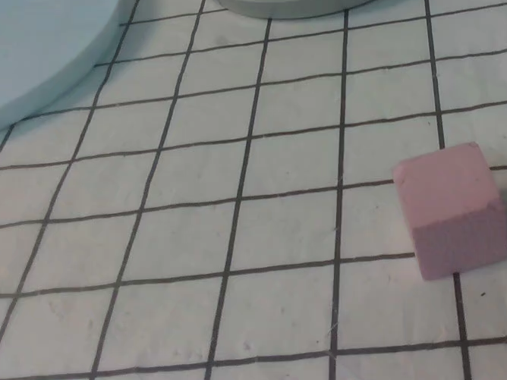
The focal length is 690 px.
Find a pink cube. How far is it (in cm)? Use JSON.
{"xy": [452, 208], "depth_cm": 24.7}
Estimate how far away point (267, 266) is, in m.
0.289
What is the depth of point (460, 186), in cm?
25.3
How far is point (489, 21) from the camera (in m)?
0.375
